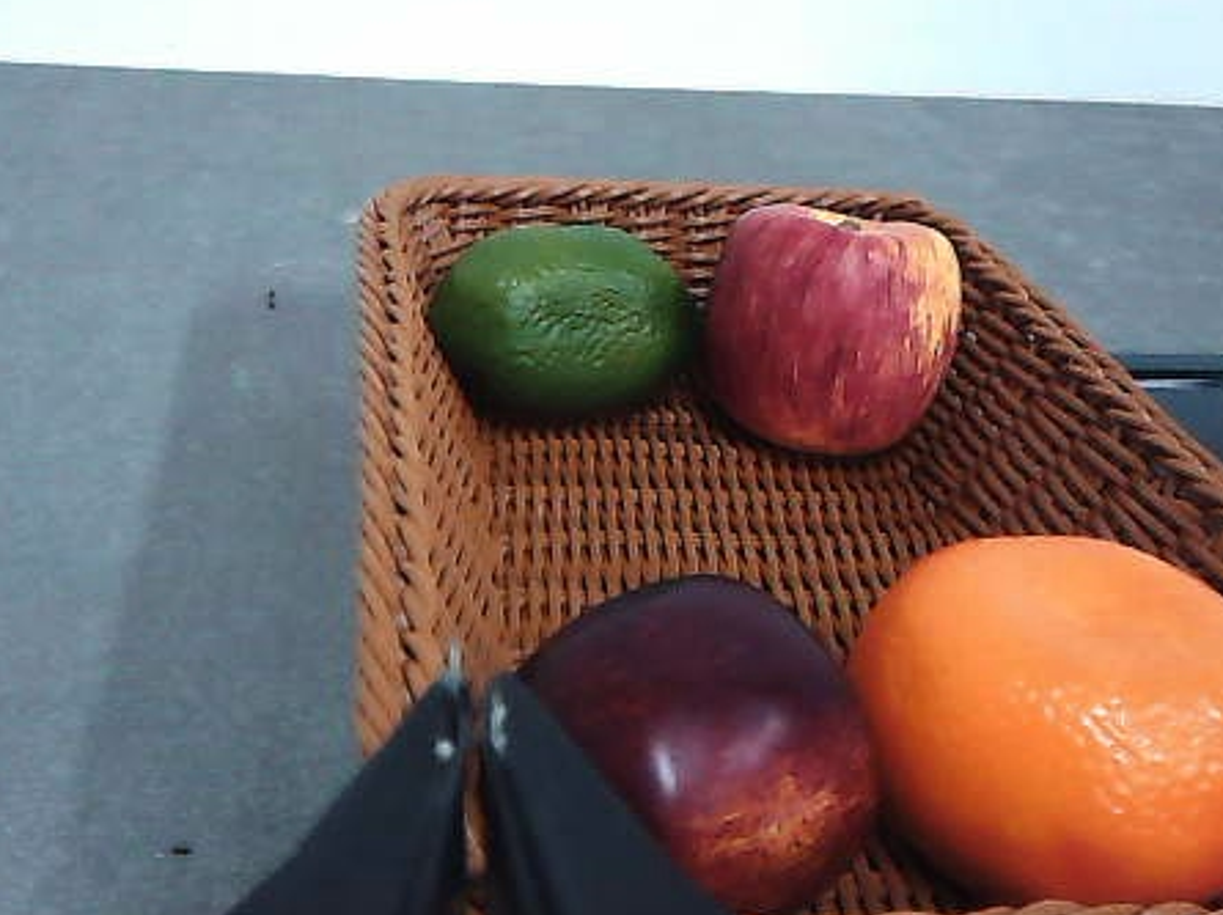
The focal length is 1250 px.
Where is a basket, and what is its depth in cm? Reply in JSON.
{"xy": [496, 526], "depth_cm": 33.6}
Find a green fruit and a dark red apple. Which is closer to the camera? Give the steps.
Green fruit: pixel (556, 320), depth ≈ 35.4 cm
Dark red apple: pixel (704, 699), depth ≈ 20.5 cm
Compare the depths: 20.5 < 35.4
Closer to the camera: dark red apple
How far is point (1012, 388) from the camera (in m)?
0.351
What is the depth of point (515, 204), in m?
0.412
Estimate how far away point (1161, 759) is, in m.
0.207
